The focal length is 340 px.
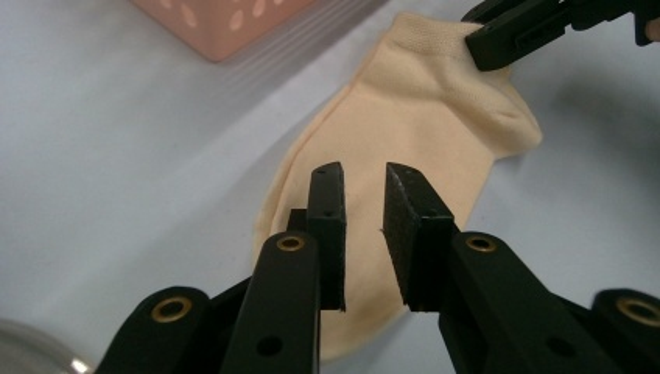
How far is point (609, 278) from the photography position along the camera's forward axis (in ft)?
0.55

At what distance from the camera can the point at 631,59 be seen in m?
0.27

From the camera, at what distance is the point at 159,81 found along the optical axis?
15.4 cm

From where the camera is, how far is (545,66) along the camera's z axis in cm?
23.7

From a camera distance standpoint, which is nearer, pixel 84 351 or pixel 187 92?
pixel 84 351

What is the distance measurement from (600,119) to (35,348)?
12.31 inches

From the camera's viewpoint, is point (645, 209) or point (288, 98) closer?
point (288, 98)

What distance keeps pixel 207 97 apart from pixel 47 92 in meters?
0.06

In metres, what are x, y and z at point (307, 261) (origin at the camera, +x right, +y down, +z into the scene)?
(-0.004, 0.015, 0.066)

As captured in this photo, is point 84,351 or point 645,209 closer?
point 84,351

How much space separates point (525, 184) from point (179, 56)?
0.19m

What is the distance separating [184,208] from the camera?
13.1 cm

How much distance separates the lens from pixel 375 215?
13.8 cm

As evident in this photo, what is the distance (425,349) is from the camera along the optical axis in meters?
0.13

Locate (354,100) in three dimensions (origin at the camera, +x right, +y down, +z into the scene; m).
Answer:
(0.013, -0.043, 0.170)

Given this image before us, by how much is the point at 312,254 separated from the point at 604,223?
0.634 ft

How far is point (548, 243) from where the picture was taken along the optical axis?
0.550 feet

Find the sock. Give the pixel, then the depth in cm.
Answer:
(405,117), 17.2 cm
